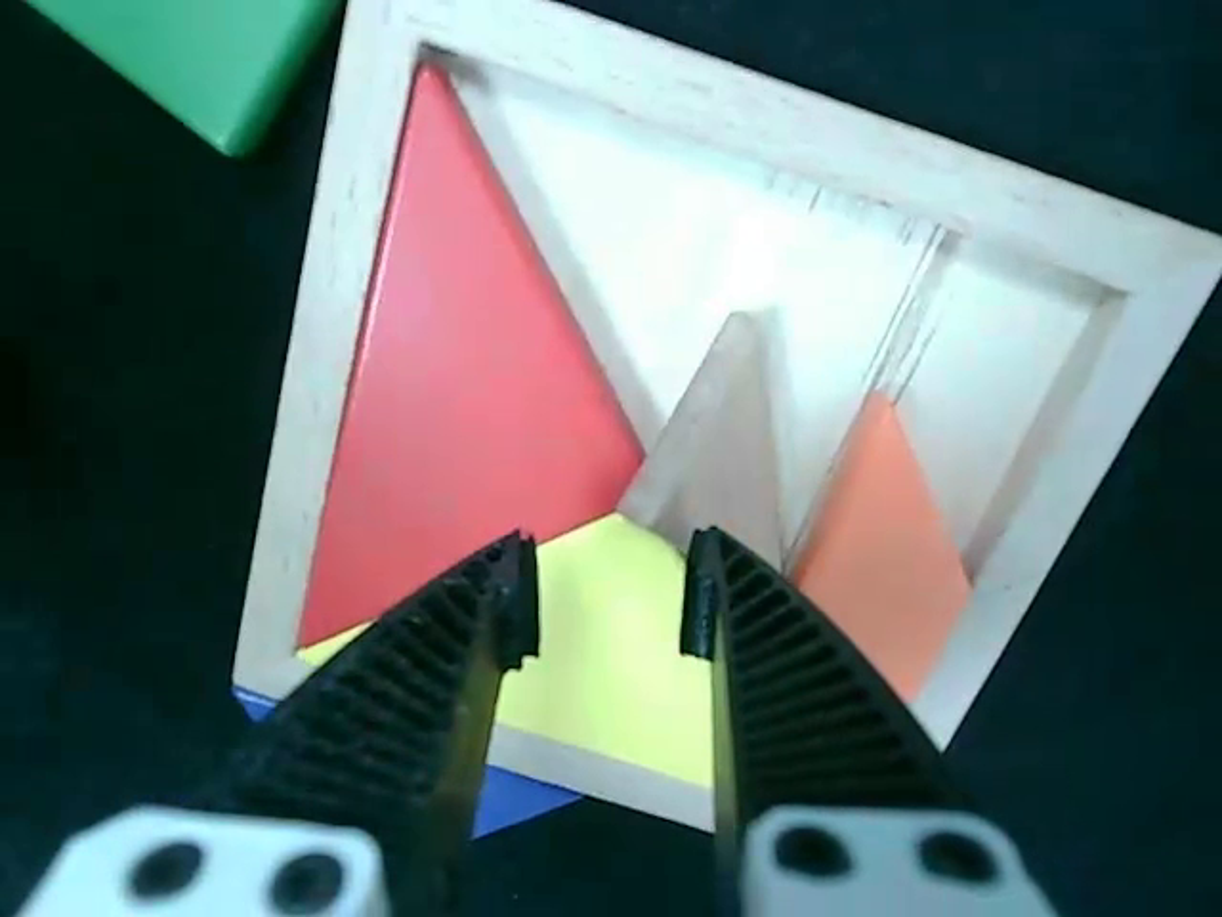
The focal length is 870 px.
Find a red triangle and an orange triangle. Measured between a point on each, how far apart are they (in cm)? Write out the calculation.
Red triangle: pixel (468, 423), depth ≈ 13.8 cm
Orange triangle: pixel (879, 537), depth ≈ 13.9 cm
Gap in the image plane ≈ 6.8 cm
Depth gap = 13.9 − 13.8 = 0.1 cm
Distance = √(gap in the image plane² + depth gap²) = √(6.8² + 0.1²) = 6.8 cm
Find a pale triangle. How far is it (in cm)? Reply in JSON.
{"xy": [726, 430], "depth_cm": 13.2}
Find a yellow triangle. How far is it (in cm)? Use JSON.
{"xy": [611, 660], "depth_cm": 15.3}
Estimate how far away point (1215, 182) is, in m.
0.122
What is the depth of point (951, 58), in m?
0.119
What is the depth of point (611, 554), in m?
0.145
